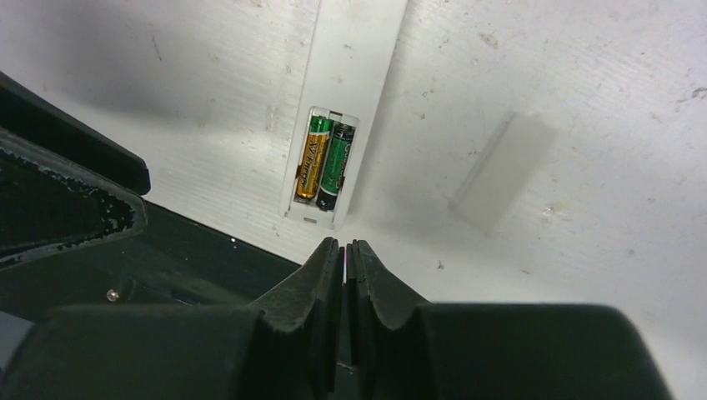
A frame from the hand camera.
1. If the flat translucent white cover at column 503, row 170 were pushed to the right in the image, would it end up nearer the photo's centre?
No
2. Moving sideways, through which edge could the flat translucent white cover at column 503, row 170 leave the frame only after the longer trip: right or left?
Left
